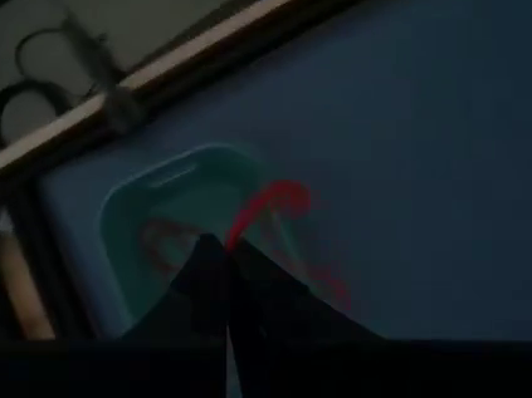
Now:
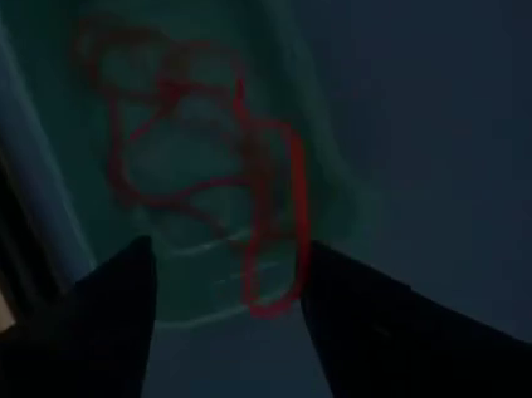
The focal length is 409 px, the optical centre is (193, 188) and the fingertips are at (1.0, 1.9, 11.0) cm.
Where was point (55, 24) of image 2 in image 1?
[130, 227]
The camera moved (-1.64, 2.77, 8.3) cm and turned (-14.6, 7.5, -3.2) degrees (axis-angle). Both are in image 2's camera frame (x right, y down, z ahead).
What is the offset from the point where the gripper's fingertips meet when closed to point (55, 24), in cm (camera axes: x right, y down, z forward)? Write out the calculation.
Same point in image 1: (130, 227)
Lens distortion: small
Without the rotation = (130, 227) rotated by (14.6, -7.5, 3.2) degrees = (73, 116)
Shift in y = 116 - 24 = 92 px
Pixels from centre = 116 - 188 = -72 px
Depth = (focal length · move down - pixels from centre · move ahead) / shift = (409 · 2.77 - (-72) · 8.3) / 92 = (1132.93 - (-597.6)) / 92 = 1730.53 / 92 = 18.8 cm
Right of the camera = (x - centre x) · depth / focal length = (55 - 193) · 18.8 / 409 = -6.3 cm
Down from the camera = (y - centre y) · depth / focal length = (24 - 188) · 18.8 / 409 = -7.5 cm
From the fingertips = (right, down, depth) - fingertips = (-6.3, -7.5, 18.8) - (1.0, 1.9, 11.0) = (-7.3, -9.4, 7.8) cm
If I closed now, would that point be between the fingertips? no
